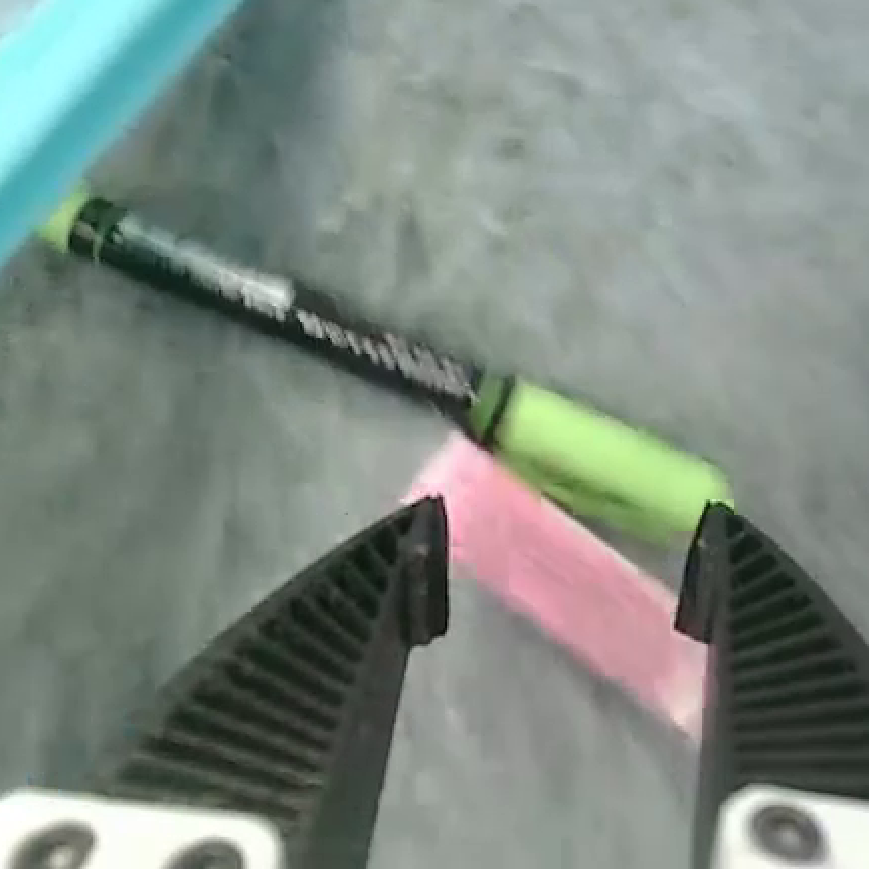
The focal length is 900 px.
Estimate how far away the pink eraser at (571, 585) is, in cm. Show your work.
Actual span ≈ 1.7 cm
Endpoints: (541, 626), (603, 544)
Span in the image = √((603 - 541)² + (626 - 544)²) = 103 px
Depth = focal length · actual span / span in the image = 900 · 1.7 / 103 = 14.9 cm
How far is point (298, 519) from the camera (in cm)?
15.8
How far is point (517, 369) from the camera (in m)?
0.168
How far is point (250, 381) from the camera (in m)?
0.159
